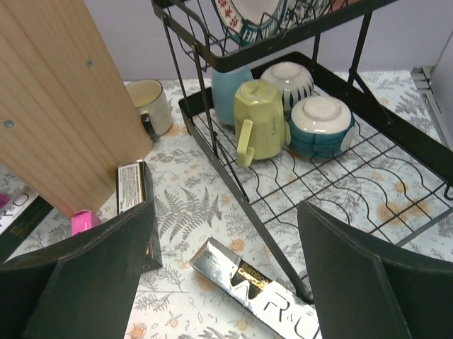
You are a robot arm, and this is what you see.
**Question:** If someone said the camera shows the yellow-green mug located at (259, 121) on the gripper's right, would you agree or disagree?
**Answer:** Agree.

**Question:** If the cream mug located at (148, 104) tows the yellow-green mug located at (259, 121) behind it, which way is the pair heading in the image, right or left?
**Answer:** Left.

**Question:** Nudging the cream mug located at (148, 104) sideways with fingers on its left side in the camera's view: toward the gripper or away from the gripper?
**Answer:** Toward the gripper.

